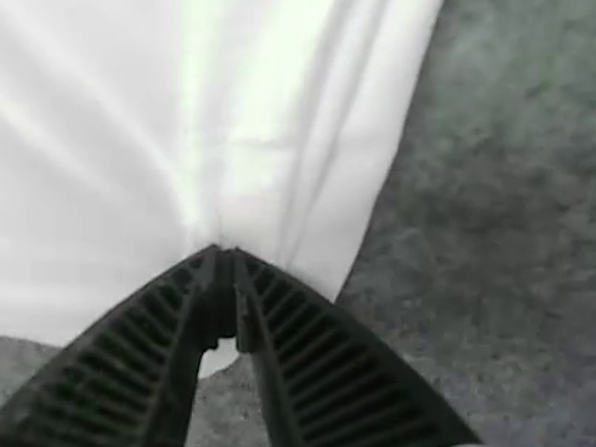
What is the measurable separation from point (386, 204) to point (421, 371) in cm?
3.8

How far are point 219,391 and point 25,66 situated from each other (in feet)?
0.236

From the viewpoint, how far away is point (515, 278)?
4.51 inches

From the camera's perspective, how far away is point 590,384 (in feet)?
0.418

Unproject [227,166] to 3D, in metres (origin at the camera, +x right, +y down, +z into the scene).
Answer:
(-0.012, -0.009, 0.106)

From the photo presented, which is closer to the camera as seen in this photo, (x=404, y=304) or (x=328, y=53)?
(x=328, y=53)

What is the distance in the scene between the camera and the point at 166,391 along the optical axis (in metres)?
0.097

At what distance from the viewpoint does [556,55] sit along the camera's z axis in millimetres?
93

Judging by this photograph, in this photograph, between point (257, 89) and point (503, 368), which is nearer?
point (257, 89)

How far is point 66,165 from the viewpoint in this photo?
10.9cm

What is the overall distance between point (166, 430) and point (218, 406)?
0.038 meters

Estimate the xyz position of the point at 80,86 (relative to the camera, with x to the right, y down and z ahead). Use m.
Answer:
(-0.034, -0.022, 0.100)

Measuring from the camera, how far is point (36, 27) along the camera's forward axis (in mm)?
96

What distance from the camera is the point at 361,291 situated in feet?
0.385

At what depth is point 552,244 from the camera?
111mm

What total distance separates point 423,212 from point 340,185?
0.049 ft

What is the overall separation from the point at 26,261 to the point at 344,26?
73 millimetres

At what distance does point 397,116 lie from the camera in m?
0.099

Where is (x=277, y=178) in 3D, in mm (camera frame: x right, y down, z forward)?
(-3, -7, 105)

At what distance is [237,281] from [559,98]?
5.9cm

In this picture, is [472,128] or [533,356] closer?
[472,128]
